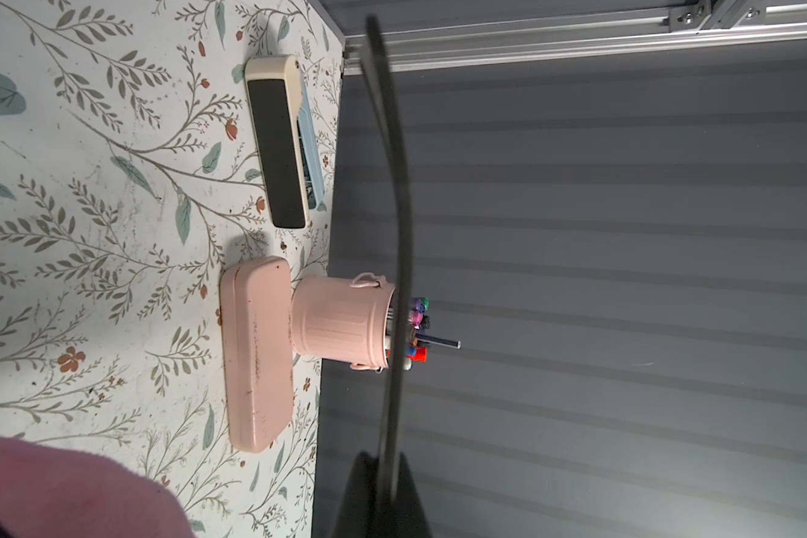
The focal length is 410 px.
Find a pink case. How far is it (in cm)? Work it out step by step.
Location: (257, 283)
Endpoints: (253, 260), (264, 448)
Apparent size = sqrt((264 - 253)**2 + (448 - 260)**2) = 188 px
Actual size ~ 16.6 cm
Distance from the camera = focal length * actual size / apparent size = 410 * 16.6 / 188 = 36.2 cm
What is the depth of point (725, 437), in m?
0.465
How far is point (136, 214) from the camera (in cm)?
27.2
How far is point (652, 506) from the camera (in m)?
0.484
